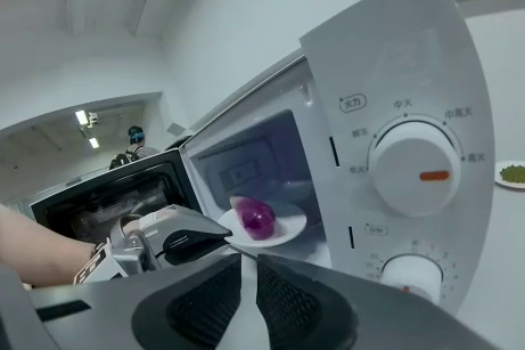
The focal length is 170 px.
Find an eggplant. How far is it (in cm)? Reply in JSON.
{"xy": [259, 217], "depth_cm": 21.4}
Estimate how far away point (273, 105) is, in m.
0.15
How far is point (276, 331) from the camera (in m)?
0.07
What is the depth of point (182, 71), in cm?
208.9
